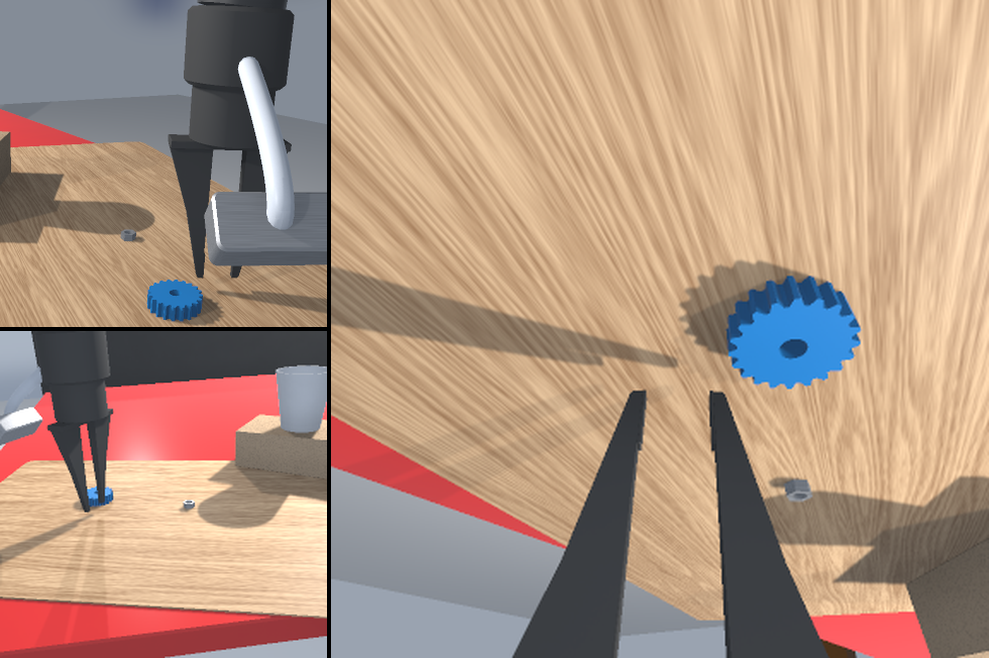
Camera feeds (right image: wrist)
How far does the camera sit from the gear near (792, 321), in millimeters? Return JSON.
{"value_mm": 105}
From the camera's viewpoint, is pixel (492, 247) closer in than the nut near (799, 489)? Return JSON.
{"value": true}
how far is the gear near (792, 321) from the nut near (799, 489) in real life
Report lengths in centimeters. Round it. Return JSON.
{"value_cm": 13}
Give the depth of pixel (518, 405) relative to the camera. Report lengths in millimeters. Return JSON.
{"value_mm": 164}
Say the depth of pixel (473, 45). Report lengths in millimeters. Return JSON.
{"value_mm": 77}
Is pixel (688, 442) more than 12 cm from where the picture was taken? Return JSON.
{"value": true}
